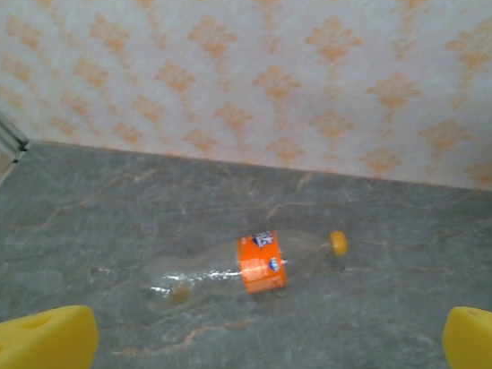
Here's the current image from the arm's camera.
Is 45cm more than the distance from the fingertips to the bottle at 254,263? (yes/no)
yes

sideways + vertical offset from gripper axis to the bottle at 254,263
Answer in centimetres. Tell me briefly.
Shift 1.8cm to the left and 18.2cm down.

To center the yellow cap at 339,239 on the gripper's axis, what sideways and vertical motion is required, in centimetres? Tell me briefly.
You'd move 8.5cm to the right and 16.9cm down.

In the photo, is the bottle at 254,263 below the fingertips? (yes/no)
No.

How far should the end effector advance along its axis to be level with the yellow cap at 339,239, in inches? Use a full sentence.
Along the gripper's pointing direction, the yellow cap at 339,239 lies ahead of the fingertips by 11.5in.

